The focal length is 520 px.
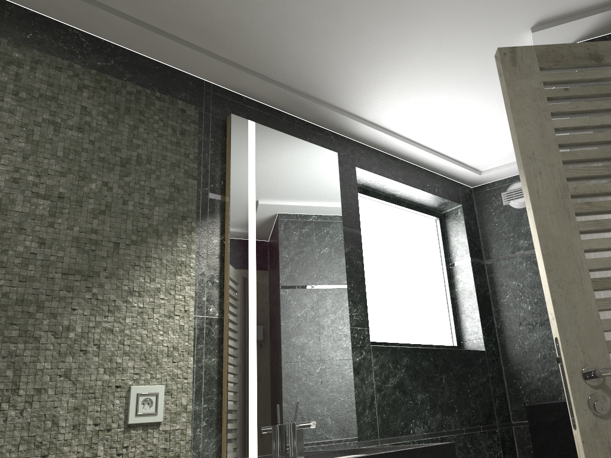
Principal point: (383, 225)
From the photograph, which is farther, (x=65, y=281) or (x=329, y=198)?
(x=329, y=198)

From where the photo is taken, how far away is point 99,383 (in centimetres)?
181

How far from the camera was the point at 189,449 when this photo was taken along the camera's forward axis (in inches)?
76.8

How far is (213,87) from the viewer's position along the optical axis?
8.47 ft

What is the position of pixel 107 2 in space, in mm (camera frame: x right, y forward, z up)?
(-1112, 2102, 897)

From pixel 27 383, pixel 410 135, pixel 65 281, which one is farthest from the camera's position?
pixel 410 135

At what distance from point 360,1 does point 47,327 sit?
5.65 ft

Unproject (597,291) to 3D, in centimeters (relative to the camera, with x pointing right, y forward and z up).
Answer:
(68, 167, -21)

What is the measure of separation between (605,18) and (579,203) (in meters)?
1.17

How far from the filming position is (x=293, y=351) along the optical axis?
7.76ft

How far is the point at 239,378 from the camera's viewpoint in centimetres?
214

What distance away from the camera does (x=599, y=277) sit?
1.69m

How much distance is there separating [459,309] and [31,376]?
2.64m

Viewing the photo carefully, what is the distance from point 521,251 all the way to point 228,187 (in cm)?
219

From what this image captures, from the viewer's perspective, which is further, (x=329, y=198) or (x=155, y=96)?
(x=329, y=198)

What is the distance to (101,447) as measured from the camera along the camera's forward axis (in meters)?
1.75

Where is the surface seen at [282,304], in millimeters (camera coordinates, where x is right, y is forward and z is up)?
(-467, 2405, -366)

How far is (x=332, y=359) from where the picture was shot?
2508 millimetres

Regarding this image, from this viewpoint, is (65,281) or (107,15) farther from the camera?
(107,15)

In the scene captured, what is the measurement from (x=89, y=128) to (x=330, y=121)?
1290 millimetres

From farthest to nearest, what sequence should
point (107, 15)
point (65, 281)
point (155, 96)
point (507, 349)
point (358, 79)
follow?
point (507, 349)
point (358, 79)
point (155, 96)
point (107, 15)
point (65, 281)

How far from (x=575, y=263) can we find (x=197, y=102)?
1.85m

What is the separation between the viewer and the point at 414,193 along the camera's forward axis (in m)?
3.61
